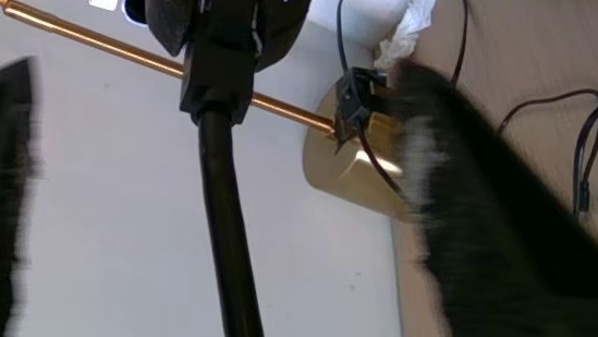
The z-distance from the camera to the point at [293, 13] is 0.154 m.
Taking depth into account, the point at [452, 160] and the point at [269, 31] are 0.062 m apart.
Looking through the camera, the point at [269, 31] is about 0.146 m away.
